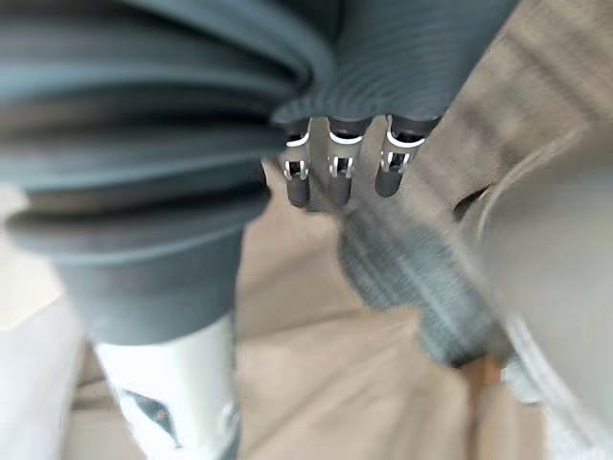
[INFO] distance camera to pixel (329,93): 8 cm
[INFO] distance camera to pixel (442,59): 7 cm
[INFO] distance from pixel (442,59) to pixel (370,96): 2 cm
[INFO] pixel (102,347) depth estimate: 7 cm
[INFO] deeper of pixel (453,299) and pixel (370,96): pixel (453,299)
[INFO] distance from camera to pixel (259,174): 7 cm
